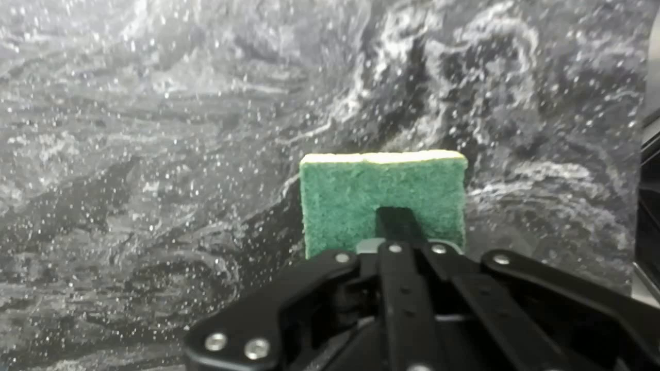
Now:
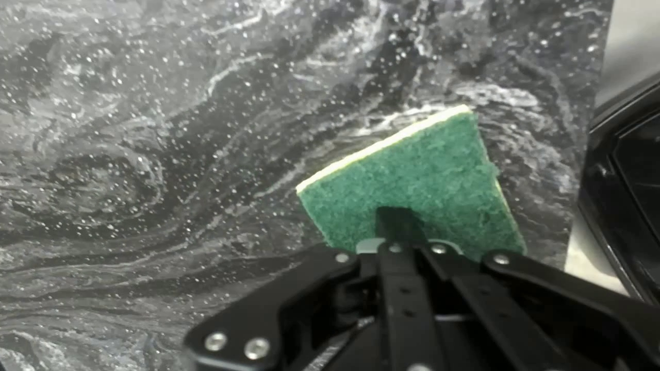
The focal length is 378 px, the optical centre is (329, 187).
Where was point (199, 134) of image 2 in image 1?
[274, 232]
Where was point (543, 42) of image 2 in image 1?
[588, 123]
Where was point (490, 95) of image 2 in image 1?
[545, 171]
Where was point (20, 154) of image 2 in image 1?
[97, 268]
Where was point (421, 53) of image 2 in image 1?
[479, 142]
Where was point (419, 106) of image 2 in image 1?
[481, 186]
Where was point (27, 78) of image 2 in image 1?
[106, 198]
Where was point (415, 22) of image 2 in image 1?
[472, 116]
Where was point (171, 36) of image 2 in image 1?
[246, 149]
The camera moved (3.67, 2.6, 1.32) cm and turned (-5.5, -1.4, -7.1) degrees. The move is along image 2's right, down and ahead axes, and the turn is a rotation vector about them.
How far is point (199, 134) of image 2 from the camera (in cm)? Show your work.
In image 1: (274, 232)
Lens distortion: small
Corrected for the turn = (274, 232) rotated by (5.5, 1.4, 7.1) degrees = (281, 189)
Parallax in x = 281 − 199 = 82 px
Pixels from centre = 281 − 329 = -48 px
Depth = (focal length × move right − pixels from centre × move ahead) / parallax = (378 × 3.67 − (-48) × 1.32) / 82 = (1387.26 − (-63.36)) / 82 = 1450.62 / 82 = 17.7 cm
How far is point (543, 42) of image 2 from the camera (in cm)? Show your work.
In image 1: (588, 123)
Lens distortion: small
Corrected for the turn = (588, 123) rotated by (5.5, 1.4, 7.1) degrees = (615, 118)
Parallax in y = 118 − 42 = 76 px
Pixels from centre = 118 − 187 = -69 px
Depth = (focal length × move down − pixels from centre × move ahead) / parallax = (378 × 2.6 − (-69) × 1.32) / 76 = (982.8 − (-91.08)) / 76 = 1073.88 / 76 = 14.1 cm
